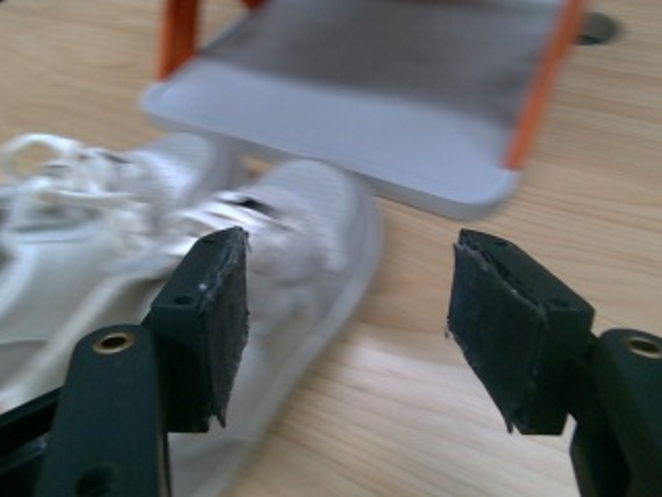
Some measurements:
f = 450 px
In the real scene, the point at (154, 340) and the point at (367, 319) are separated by 0.130 m, point to point.
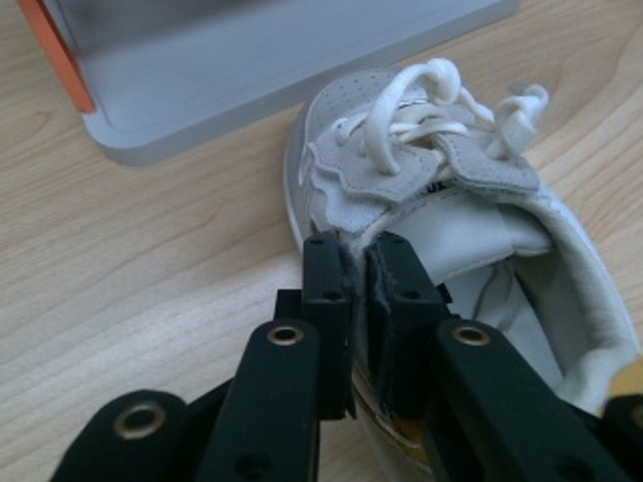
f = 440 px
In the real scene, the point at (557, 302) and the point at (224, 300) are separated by 0.110 m, point to point.
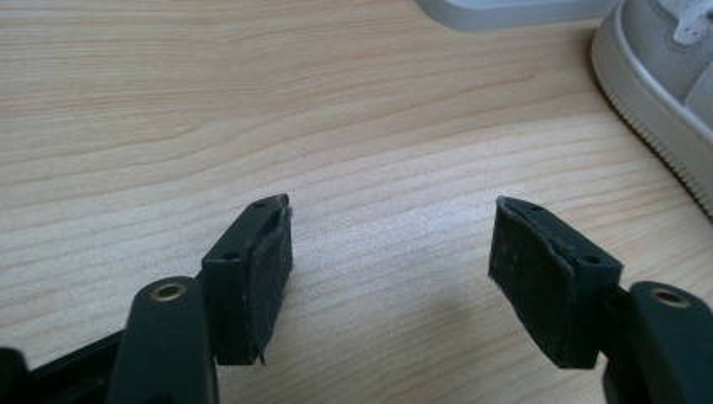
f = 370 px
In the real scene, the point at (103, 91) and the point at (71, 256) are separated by 0.068 m, point to point.
